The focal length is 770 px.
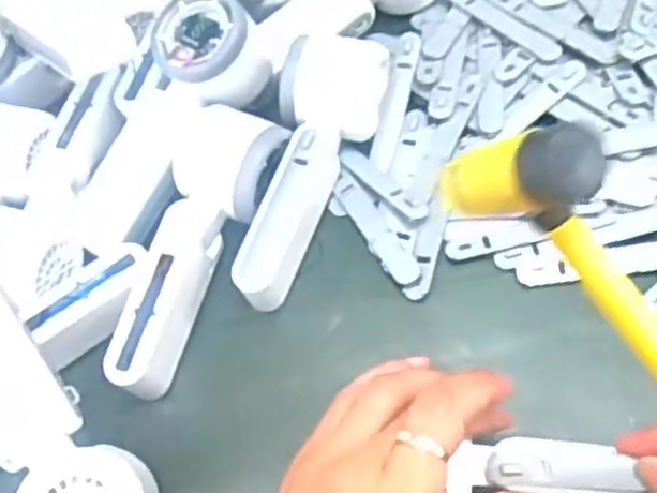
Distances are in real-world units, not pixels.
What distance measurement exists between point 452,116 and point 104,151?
0.210 m

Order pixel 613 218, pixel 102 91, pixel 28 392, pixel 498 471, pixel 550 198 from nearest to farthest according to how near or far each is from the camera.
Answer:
pixel 550 198, pixel 498 471, pixel 28 392, pixel 613 218, pixel 102 91

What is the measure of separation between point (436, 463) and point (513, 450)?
0.224ft

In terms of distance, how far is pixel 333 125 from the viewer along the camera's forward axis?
18.10 inches

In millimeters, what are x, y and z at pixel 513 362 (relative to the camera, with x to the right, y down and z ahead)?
(100, 63, 416)

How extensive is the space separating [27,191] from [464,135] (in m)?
0.256

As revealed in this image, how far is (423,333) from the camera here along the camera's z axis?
426 millimetres

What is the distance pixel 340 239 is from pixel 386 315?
0.053m

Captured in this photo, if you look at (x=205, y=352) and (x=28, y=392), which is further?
(x=205, y=352)

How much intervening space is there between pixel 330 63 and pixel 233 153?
3.18 inches

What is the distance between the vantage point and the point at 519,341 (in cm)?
41.6

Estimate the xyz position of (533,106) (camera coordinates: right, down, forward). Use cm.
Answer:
(12.1, -8.3, 45.5)

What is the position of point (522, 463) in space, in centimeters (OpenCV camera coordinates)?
(8.5, 9.6, 33.9)

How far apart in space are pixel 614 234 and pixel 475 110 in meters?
0.107

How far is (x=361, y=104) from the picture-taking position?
46.9 cm

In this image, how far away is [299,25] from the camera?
0.491 metres

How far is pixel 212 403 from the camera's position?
42.7 cm

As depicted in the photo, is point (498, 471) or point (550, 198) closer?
point (550, 198)

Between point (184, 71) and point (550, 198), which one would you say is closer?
point (550, 198)

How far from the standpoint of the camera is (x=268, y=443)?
43.1 cm

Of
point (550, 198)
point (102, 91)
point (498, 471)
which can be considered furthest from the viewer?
point (102, 91)

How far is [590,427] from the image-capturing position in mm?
397

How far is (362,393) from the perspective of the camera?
1.080 feet
